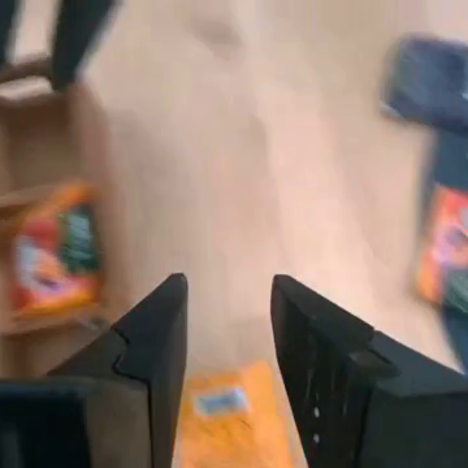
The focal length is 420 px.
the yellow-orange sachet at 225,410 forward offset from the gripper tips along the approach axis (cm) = 10
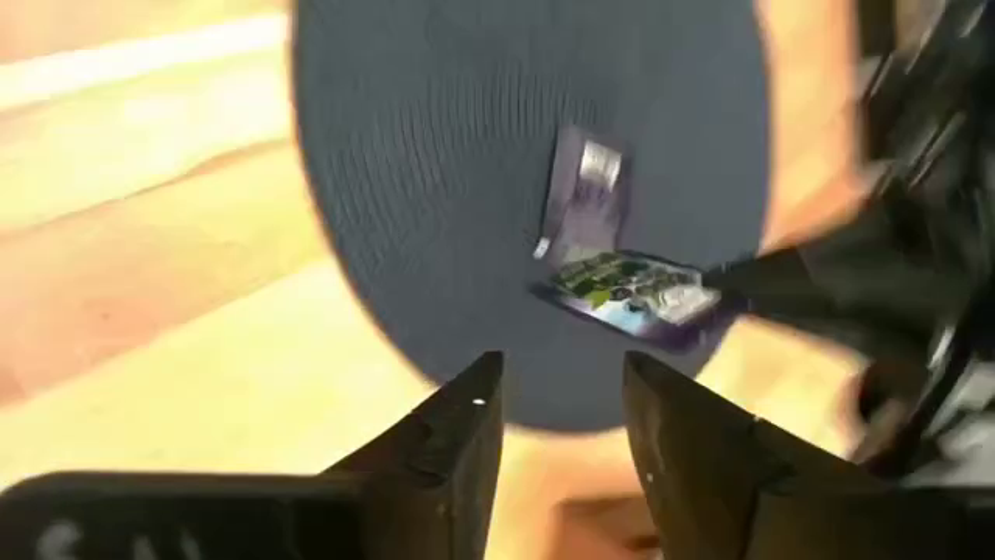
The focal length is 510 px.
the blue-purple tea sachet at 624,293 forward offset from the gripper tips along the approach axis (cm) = 10
